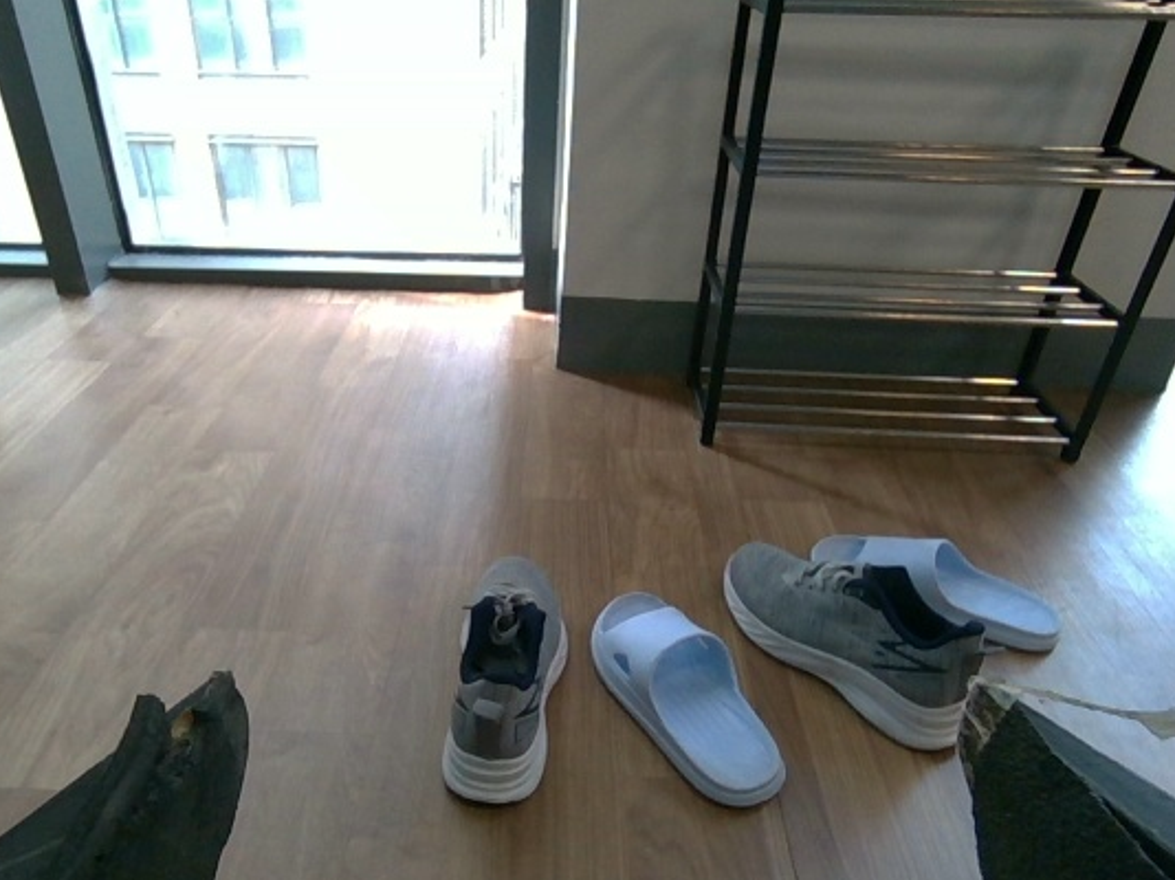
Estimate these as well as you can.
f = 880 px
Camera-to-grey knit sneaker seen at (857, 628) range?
That's 77.1 cm.
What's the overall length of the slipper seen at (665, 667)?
I'd guess 22.3 cm.
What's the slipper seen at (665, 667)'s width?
About 9.6 cm, judging by the image.
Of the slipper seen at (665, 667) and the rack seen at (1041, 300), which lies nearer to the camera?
The slipper sits closer.
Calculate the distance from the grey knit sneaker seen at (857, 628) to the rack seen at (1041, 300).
Roughly 71.9 cm.
